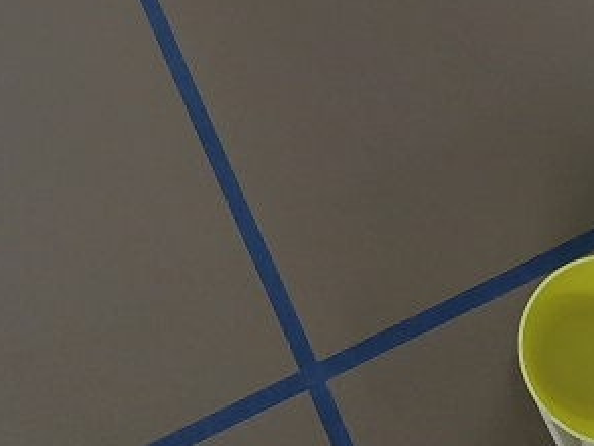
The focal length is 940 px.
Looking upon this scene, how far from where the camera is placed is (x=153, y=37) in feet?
1.769

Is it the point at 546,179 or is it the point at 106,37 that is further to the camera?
the point at 106,37

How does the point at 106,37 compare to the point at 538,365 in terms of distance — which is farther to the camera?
the point at 106,37

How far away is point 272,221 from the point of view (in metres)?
0.508

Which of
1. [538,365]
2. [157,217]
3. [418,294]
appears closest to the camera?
[538,365]

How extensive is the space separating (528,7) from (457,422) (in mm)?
223

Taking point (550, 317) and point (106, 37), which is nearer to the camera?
point (550, 317)

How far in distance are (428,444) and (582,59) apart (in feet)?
0.707

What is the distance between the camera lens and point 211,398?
1.629 ft

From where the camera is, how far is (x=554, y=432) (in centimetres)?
45.1

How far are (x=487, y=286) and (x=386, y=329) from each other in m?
0.056

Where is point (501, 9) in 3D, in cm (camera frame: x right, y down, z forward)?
(11.3, -11.8, 50.6)

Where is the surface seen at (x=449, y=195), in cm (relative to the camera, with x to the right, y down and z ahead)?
(8.0, -1.4, 49.3)

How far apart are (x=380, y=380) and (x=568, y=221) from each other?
12.5 cm

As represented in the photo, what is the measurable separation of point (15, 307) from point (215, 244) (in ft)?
0.374

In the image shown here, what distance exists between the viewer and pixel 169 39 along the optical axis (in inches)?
21.15

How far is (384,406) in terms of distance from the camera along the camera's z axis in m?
0.480

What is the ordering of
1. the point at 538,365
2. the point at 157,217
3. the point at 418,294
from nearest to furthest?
the point at 538,365 → the point at 418,294 → the point at 157,217

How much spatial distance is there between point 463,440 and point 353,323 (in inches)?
3.08

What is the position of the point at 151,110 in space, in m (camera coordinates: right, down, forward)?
(-0.082, -0.063, 0.531)

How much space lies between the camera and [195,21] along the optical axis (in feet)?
1.760

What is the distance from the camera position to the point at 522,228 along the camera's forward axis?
1.586ft

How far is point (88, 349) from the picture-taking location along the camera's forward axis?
51.3 cm
